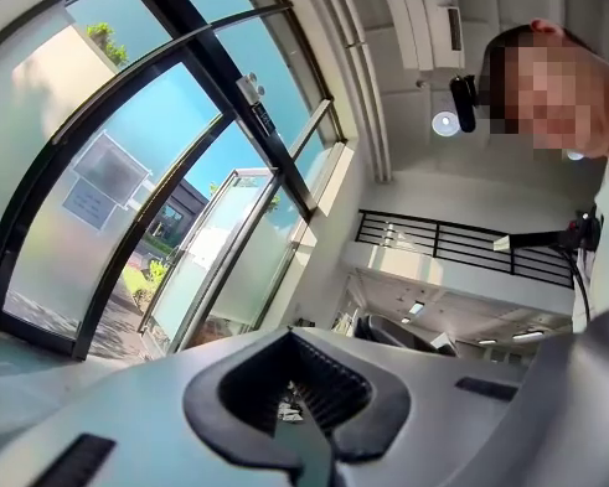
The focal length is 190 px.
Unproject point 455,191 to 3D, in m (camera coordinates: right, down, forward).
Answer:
(3.295, -1.103, 3.445)

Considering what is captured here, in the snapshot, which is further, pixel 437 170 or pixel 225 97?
pixel 437 170

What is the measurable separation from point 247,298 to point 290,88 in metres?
2.85

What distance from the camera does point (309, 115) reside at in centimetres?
257.2

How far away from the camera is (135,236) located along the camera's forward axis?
3.272ft

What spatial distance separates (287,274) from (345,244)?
1531mm

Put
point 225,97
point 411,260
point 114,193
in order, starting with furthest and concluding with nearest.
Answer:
point 411,260 → point 225,97 → point 114,193

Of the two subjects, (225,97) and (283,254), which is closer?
(225,97)

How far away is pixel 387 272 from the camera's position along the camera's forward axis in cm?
324.2

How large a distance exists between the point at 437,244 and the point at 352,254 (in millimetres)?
1636

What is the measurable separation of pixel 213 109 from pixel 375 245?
10.847 feet

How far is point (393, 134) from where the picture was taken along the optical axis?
3988 millimetres

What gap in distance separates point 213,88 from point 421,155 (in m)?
4.81

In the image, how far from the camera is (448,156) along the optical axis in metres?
3.81

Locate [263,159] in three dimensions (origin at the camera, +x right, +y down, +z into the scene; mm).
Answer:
(-447, -948, 1949)

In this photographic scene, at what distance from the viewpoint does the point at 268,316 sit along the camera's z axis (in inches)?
93.40

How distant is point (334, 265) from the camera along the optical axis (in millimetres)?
3343

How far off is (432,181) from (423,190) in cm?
34.5

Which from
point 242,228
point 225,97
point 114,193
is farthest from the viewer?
point 242,228

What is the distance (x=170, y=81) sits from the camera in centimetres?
91.7

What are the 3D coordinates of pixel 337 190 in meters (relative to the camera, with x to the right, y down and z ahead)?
(0.552, -0.868, 2.981)

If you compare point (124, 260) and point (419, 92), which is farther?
point (419, 92)

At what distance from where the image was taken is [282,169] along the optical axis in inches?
81.80
